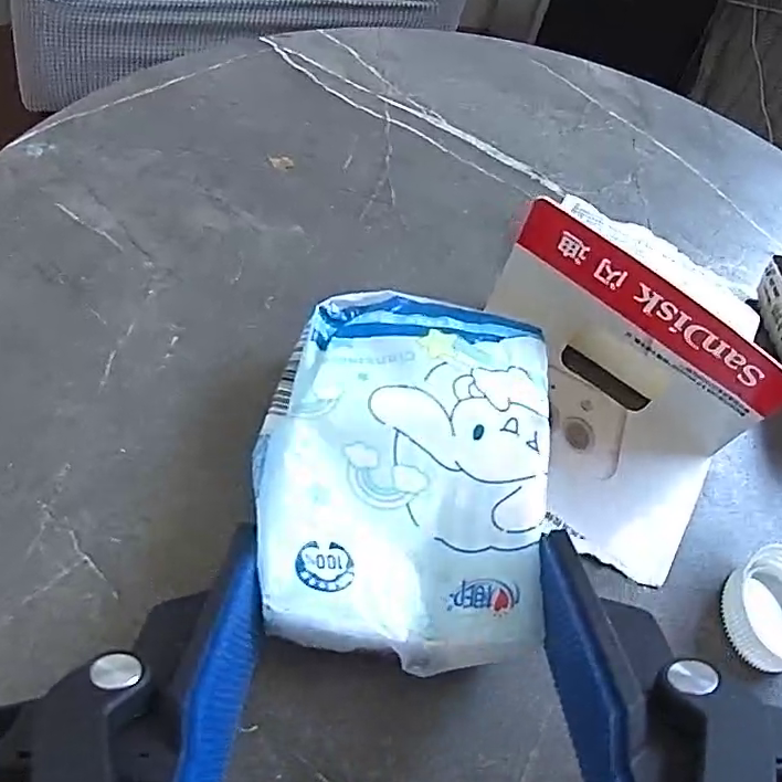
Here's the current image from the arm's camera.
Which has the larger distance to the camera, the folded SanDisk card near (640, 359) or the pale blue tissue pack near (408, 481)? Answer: the folded SanDisk card
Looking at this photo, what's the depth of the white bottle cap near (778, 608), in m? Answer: about 0.143 meters
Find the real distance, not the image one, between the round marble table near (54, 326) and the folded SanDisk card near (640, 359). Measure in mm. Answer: about 144 millimeters
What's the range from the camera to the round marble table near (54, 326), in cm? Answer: about 15.1 centimeters
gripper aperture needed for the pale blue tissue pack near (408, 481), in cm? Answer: about 5.5 centimeters
